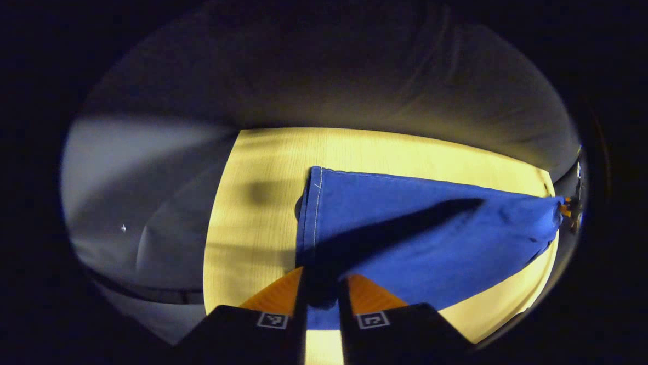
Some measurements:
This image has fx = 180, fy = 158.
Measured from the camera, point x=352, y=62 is 4.7 in away.
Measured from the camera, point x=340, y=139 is 8.5 in away.
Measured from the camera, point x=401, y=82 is 5.5 in away.
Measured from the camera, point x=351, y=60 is 4.6 in away.
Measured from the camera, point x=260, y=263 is 5.6 in away.
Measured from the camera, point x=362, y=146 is 8.3 in away.
